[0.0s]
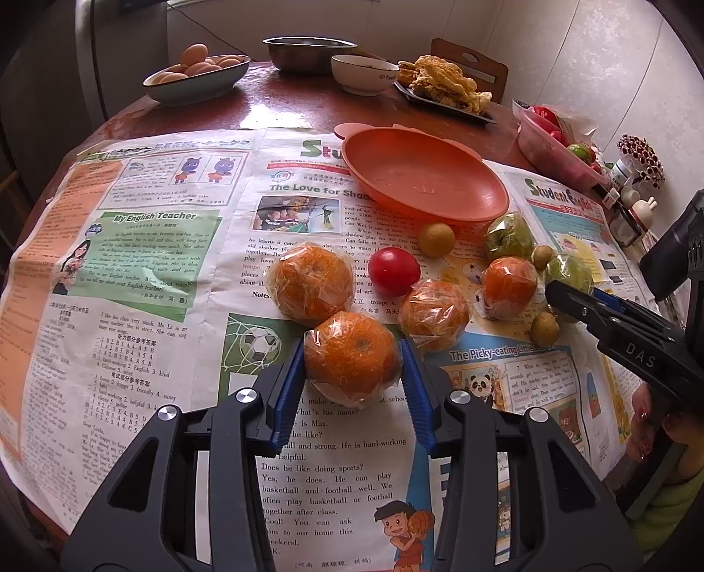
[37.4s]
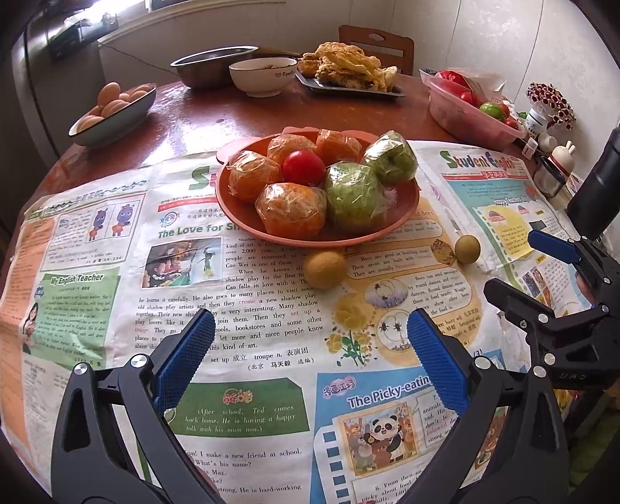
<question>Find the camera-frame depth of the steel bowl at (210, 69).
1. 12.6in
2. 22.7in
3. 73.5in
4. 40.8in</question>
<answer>1.</answer>
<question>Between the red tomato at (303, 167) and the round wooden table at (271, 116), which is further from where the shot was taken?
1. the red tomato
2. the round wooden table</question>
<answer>2.</answer>
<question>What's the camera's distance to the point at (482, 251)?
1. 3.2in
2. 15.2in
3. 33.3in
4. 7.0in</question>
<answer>4.</answer>
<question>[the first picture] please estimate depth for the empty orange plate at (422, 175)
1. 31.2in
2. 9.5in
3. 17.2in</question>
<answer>2.</answer>
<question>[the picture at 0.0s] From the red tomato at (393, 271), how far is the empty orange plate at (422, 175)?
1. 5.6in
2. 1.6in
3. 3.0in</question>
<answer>1.</answer>
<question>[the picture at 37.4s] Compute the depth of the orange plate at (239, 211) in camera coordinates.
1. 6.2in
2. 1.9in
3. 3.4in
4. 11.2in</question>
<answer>1.</answer>
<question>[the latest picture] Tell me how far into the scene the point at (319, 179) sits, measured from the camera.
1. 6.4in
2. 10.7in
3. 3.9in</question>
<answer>1.</answer>
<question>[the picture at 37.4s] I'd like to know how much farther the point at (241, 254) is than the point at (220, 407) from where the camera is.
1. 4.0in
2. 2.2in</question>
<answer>2.</answer>
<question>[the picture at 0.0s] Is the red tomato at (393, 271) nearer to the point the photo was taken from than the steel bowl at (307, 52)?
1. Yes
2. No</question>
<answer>1.</answer>
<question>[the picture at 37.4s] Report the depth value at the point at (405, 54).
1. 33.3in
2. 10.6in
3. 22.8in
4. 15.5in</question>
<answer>1.</answer>
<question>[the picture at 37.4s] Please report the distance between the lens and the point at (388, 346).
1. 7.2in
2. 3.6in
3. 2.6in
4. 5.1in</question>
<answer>4.</answer>
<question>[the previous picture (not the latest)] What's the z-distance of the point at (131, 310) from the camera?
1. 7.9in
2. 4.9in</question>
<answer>2.</answer>
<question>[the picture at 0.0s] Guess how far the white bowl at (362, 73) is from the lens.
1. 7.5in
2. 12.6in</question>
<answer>2.</answer>
